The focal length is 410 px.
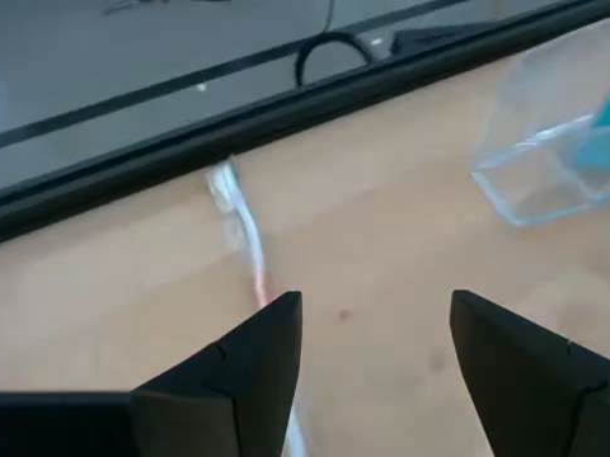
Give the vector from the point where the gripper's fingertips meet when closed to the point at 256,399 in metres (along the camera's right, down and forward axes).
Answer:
(-0.027, 0.008, -0.040)

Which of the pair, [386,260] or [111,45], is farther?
[111,45]

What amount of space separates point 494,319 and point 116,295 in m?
0.187

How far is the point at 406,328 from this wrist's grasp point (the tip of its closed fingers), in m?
0.101

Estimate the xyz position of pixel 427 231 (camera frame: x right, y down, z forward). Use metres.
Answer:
(0.070, 0.002, 0.229)

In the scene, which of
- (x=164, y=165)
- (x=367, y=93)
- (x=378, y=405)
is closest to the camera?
(x=378, y=405)

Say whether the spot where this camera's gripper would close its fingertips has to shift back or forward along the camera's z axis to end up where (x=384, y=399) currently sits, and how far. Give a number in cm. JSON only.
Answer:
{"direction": "forward", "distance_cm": 7.5}

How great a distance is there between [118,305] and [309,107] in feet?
0.527

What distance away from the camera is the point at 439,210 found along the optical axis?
23.6 cm

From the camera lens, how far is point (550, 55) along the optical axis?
310 millimetres

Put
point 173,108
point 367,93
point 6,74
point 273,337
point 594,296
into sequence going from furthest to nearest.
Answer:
point 6,74
point 173,108
point 367,93
point 594,296
point 273,337

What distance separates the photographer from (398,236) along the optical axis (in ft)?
0.746

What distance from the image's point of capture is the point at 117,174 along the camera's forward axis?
23.8 cm

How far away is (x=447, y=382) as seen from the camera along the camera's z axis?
18.6 cm

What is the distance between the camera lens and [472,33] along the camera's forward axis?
29.7 cm

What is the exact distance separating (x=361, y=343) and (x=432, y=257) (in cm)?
6.3

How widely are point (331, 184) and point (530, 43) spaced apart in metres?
0.211

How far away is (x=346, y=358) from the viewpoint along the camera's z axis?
0.193 meters

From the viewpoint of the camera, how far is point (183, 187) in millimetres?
246

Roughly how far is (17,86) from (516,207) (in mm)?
1784

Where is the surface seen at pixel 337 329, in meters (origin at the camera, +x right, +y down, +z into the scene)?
(0.016, 0.049, 0.200)

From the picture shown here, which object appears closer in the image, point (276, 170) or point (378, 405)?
point (378, 405)

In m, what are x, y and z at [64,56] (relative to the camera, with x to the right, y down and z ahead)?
(-0.896, -0.644, 1.606)

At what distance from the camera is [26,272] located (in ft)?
0.721

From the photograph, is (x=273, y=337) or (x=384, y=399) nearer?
(x=273, y=337)

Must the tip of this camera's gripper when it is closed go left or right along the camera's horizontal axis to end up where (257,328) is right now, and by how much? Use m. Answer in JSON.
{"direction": "left", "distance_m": 0.028}

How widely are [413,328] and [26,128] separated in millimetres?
1596
